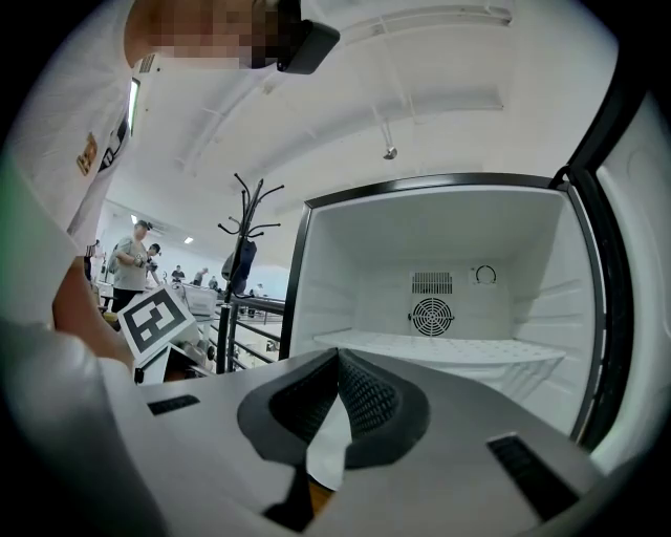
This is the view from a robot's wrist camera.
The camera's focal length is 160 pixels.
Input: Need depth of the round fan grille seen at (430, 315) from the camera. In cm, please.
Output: 34.8 cm
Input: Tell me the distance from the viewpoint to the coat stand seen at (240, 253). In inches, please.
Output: 33.3 in
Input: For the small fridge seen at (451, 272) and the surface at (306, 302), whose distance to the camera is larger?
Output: The small fridge seen at (451, 272)
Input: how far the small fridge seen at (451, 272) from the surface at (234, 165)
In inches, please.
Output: 186.1 in
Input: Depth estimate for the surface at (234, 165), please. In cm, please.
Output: 311.8 cm
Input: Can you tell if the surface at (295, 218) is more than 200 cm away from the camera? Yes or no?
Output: Yes
